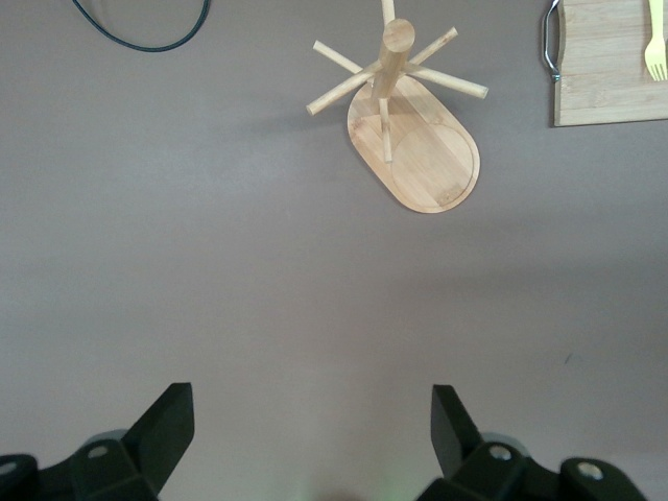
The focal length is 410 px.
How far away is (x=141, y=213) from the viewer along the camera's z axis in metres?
0.629

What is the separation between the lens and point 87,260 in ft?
2.116

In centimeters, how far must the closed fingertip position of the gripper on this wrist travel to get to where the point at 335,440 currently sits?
57.5

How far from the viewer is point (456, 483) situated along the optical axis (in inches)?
3.44

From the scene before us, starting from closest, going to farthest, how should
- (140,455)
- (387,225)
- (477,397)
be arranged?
(140,455), (387,225), (477,397)

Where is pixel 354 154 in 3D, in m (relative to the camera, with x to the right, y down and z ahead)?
(0.025, -0.148, 0.600)

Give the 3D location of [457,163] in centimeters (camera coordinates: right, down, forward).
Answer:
(17.5, -13.3, 58.6)

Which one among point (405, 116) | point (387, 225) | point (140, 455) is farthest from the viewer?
point (387, 225)

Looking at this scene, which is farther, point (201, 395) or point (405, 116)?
point (201, 395)

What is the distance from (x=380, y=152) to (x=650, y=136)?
0.390 m

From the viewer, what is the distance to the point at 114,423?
69.2 cm

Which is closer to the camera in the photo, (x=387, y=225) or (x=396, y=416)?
(x=387, y=225)

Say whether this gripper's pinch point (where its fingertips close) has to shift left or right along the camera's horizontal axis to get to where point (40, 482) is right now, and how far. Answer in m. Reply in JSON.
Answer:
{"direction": "left", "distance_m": 0.063}

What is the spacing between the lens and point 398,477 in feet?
2.257

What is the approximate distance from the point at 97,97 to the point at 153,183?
0.489 ft

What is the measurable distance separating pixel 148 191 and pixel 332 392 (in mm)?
434

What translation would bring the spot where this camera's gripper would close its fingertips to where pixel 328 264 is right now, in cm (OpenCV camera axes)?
(-0.4, -4.7, 46.5)

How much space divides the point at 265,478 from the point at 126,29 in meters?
0.749

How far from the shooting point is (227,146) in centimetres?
60.6

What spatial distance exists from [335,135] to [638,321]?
21.64 inches

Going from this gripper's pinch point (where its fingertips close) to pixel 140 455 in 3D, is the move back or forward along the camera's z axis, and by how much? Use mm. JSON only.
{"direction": "back", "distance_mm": 51}

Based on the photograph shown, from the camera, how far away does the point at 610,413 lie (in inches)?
25.66

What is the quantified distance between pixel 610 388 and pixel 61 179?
3.055 feet

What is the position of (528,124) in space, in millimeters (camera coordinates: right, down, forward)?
(277, -189, 582)

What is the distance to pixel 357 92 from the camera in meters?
0.576

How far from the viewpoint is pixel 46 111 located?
0.608 m
